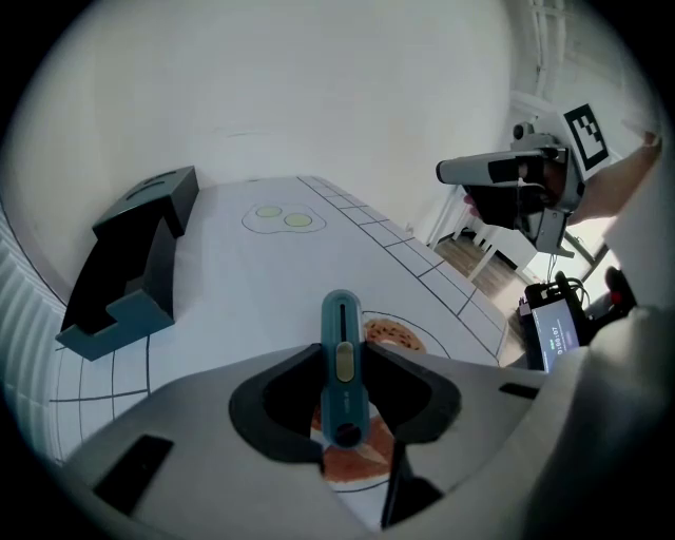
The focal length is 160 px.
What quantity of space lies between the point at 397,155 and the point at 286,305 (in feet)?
2.463

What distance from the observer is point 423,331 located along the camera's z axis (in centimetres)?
14.0

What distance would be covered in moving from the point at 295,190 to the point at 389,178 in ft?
1.648

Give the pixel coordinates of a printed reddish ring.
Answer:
(392, 335)

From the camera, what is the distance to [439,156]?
0.720 m

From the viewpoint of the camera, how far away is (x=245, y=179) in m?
0.372

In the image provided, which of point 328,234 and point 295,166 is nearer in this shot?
point 328,234

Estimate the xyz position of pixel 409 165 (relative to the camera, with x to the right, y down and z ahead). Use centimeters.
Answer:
(34.4, -50.4, 65.7)

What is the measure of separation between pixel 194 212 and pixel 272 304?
276 mm

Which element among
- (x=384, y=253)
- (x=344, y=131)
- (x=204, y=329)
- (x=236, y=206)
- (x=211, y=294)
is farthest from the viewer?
(x=344, y=131)

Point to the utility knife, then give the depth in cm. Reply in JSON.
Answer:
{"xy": [341, 364], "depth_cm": 8.9}

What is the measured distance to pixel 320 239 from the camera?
8.88 inches

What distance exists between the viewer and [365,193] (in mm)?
642

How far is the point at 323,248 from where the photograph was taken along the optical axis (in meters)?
0.213

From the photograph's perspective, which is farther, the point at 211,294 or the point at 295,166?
the point at 295,166

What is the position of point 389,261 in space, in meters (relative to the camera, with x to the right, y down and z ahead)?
(0.070, -0.010, 0.213)

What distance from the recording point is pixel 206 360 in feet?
0.307

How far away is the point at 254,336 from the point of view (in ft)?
0.385

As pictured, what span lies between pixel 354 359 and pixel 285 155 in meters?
0.509
